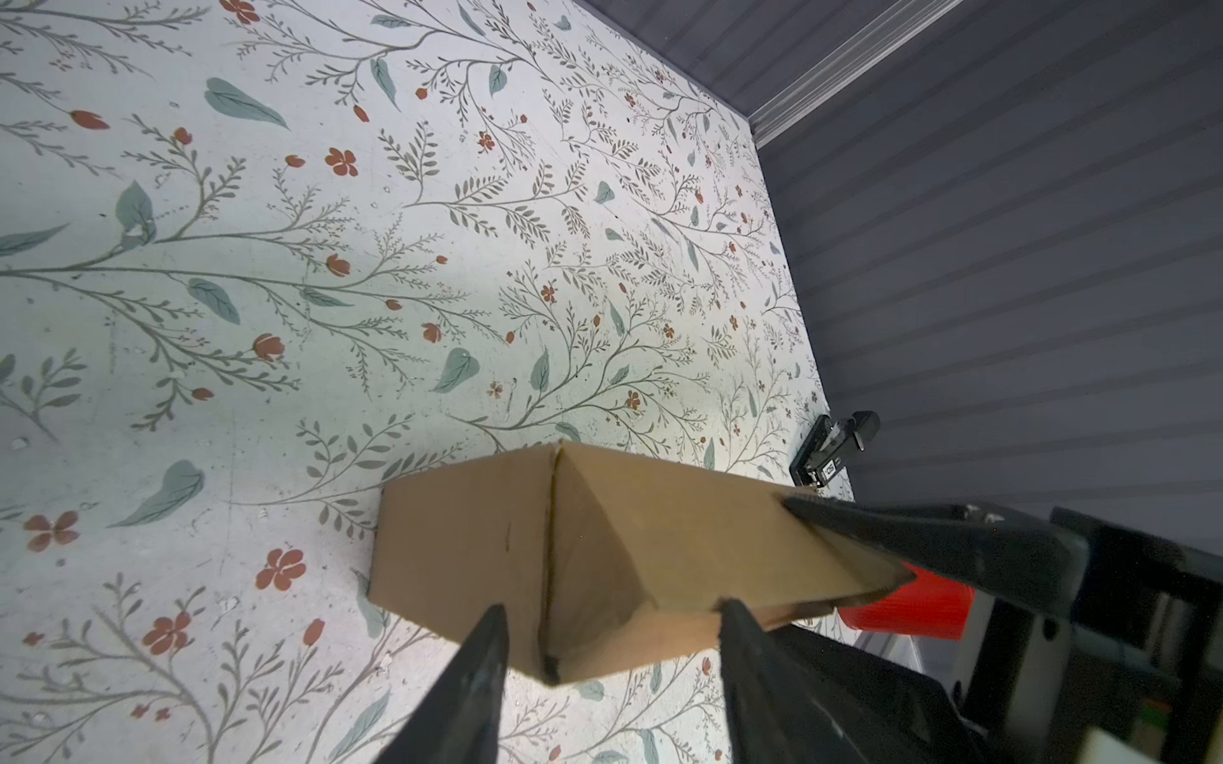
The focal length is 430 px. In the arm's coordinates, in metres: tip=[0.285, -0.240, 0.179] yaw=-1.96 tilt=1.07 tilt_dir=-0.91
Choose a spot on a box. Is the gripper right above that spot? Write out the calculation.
Box: at (628, 530)
Spot straight below the gripper: (611, 624)
Gap right in the picture ≈ -0.003 m
Gap up in the picture ≈ 0.018 m
Picture right, in the arm's axes = (cos(yaw), sin(yaw)) = (cos(-1.96), sin(-1.96)) = (-0.379, -0.925)
Picture up, in the arm's axes = (-sin(yaw), cos(yaw)) = (0.925, -0.379)
Move = gap right * picture right + gap up * picture up = -0.003 * (-0.379, -0.925) + 0.018 * (0.925, -0.379) = (0.018, -0.004) m
New position = tip + move = (0.285, -0.240) + (0.018, -0.004) = (0.303, -0.244) m
Distance to move = sqrt(0.018^2 + (-0.004)^2) = 0.018 m
Lined up (within 0.02 m)? 0.018 < 0.02, so yes
